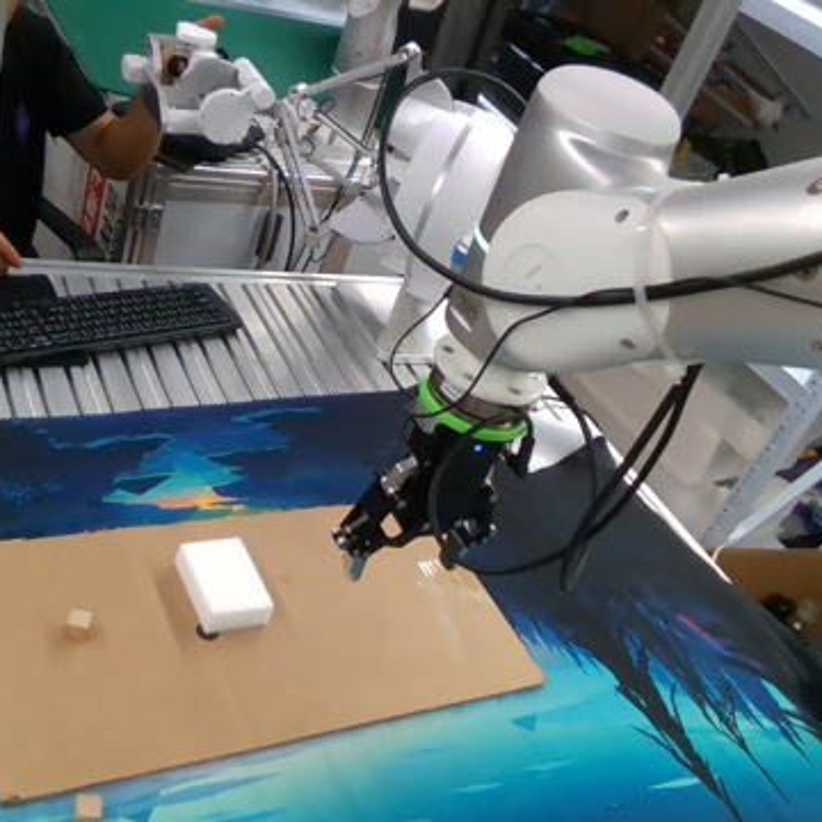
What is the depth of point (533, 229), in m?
0.548
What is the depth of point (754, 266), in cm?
45.9
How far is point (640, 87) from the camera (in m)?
0.624
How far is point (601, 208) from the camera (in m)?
0.525
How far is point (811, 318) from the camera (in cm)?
44.7
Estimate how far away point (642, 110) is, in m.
0.628
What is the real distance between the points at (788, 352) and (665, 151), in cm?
19.4
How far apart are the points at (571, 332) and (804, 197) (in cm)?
13.1
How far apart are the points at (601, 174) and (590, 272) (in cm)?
11.9
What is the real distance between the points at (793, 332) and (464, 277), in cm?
31.2
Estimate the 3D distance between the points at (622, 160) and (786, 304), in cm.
18.8
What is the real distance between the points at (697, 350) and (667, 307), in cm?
2.7
